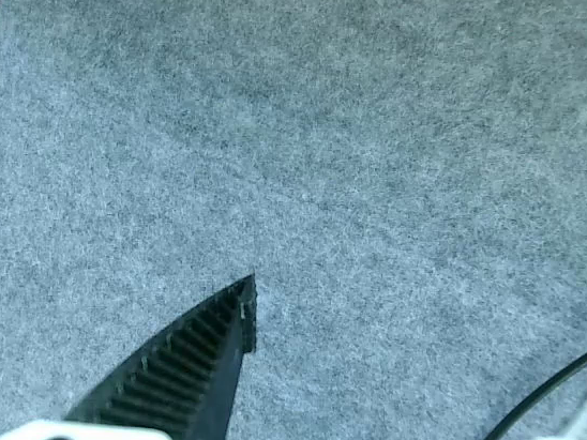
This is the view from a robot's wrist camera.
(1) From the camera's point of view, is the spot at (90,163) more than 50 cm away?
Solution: No.
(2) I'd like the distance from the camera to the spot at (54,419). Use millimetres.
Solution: 238 mm.
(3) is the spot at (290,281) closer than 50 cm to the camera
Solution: Yes.
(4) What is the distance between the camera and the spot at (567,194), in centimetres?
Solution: 19.9 cm.
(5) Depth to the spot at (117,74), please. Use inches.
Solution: 9.8 in.
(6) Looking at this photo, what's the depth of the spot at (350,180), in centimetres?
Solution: 21.8 cm.
